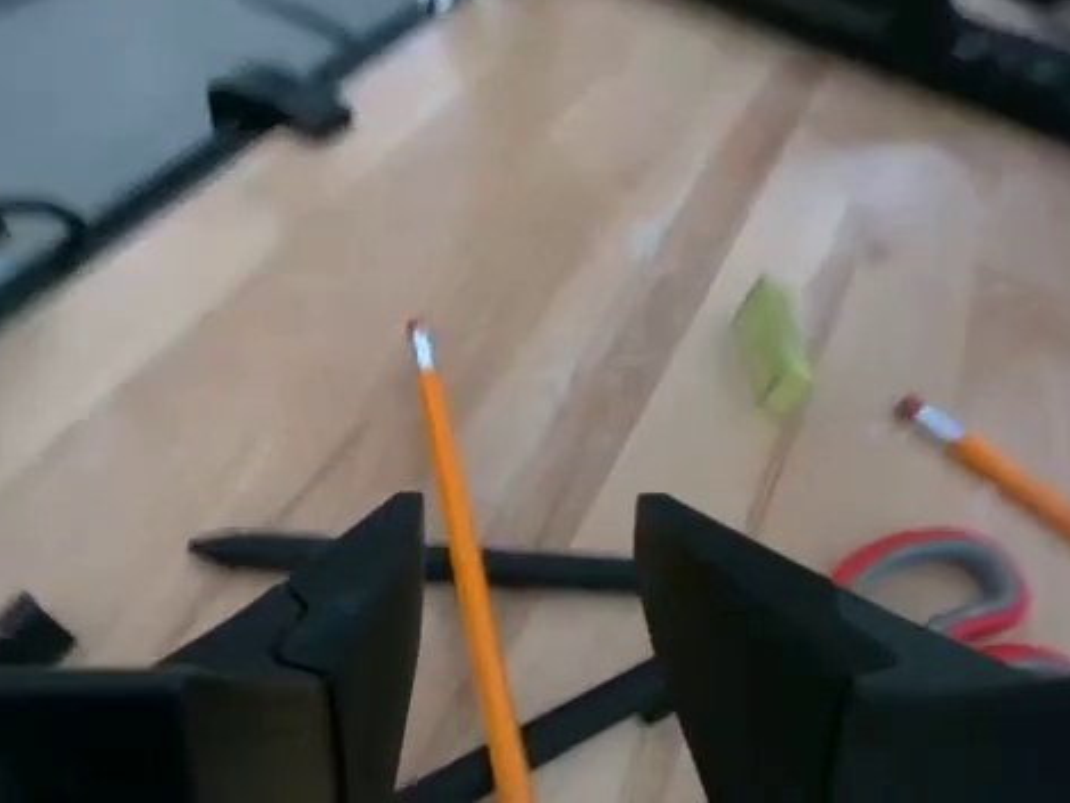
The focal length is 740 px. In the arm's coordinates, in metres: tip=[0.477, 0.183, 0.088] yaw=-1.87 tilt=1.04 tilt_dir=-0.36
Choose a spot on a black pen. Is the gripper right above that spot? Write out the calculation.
Black pen: pixel (521, 569)
Spot straight below the gripper: (462, 706)
Error right in the image ≈ 0.015 m
Error up in the image ≈ 0.033 m
Image right, in the arm's axes = (cos(yaw), sin(yaw)) = (cos(-1.87), sin(-1.87)) = (-0.295, -0.956)
Image up, in the arm's axes = (-sin(yaw), cos(yaw)) = (0.956, -0.295)
Move = error right * image right + error up * image up = 0.015 * (-0.295, -0.956) + 0.033 * (0.956, -0.295) = (0.027, -0.024) m
Goal = tip + move = (0.477, 0.183) + (0.027, -0.024) = (0.504, 0.159) m
Length of the move = sqrt(0.027^2 + (-0.024)^2) = 0.036 m
Lined up (within 0.02 m)? 0.036 >= 0.02, so no
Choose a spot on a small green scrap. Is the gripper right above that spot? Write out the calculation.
Small green scrap: pixel (772, 345)
Spot straight below the gripper: (462, 706)
Error right in the image ≈ 0.103 m
Error up in the image ≈ 0.114 m
Image right, in the arm's axes = (cos(yaw), sin(yaw)) = (cos(-1.87), sin(-1.87)) = (-0.295, -0.956)
Image up, in the arm's axes = (-sin(yaw), cos(yaw)) = (0.956, -0.295)
Move = error right * image right + error up * image up = 0.103 * (-0.295, -0.956) + 0.114 * (0.956, -0.295) = (0.079, -0.132) m
Goal = tip + move = (0.477, 0.183) + (0.079, -0.132) = (0.556, 0.051) m
Length of the move = sqrt(0.079^2 + (-0.132)^2) = 0.154 m
Lined up (within 0.02 m)? 0.154 >= 0.02, so no
